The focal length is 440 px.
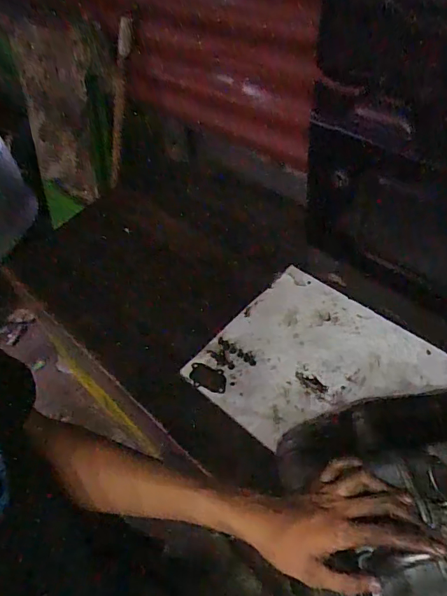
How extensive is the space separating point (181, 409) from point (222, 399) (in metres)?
0.08

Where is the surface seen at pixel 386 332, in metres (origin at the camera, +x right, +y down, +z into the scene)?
(0.316, 0.067, 0.855)

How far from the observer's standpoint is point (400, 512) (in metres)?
0.39

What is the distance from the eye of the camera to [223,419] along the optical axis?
788 millimetres

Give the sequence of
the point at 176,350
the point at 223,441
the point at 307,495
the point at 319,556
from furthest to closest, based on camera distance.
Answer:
the point at 176,350 → the point at 223,441 → the point at 307,495 → the point at 319,556

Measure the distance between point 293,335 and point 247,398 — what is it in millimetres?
158

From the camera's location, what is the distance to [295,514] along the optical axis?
1.352ft

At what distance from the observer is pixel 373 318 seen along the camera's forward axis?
87.9 cm

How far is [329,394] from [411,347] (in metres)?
0.19

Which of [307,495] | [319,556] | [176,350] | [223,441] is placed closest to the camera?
[319,556]

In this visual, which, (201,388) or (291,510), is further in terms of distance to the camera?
(201,388)

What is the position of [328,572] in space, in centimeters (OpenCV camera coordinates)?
(9.2, 24.1, 38.9)

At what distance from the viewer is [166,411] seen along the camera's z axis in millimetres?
810

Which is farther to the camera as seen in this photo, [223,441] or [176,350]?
[176,350]

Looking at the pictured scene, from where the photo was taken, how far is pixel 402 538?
0.36 m

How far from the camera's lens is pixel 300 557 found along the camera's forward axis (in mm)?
395

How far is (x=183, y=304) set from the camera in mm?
863

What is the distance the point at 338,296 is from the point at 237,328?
22.6cm

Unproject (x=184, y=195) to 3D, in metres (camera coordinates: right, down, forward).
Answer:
(-0.062, -0.164, 0.706)

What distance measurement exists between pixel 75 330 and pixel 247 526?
1.803 ft

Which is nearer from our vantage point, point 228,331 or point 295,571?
point 295,571

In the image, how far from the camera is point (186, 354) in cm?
85.7

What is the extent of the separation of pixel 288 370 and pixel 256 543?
17.30 inches
